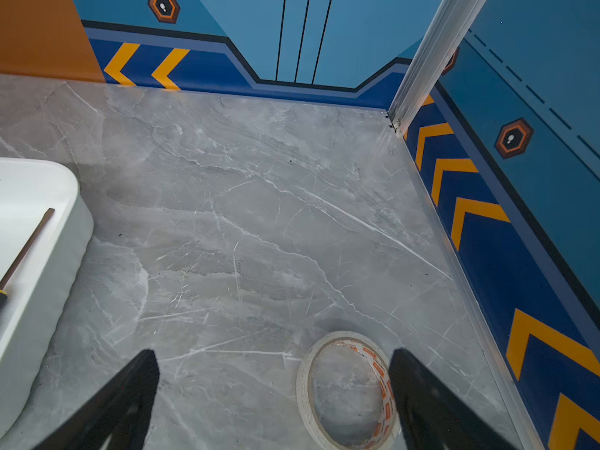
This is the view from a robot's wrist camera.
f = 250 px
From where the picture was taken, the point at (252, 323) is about 10.4 inches away.
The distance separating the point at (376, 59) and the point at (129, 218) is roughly 19.2 inches.
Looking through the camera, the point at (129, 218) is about 11.7 inches away.
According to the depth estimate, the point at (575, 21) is 11.4 inches from the camera.
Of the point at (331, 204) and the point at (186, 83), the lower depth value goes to the point at (331, 204).
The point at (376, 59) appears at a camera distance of 18.9 inches.
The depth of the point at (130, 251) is 10.9 inches.
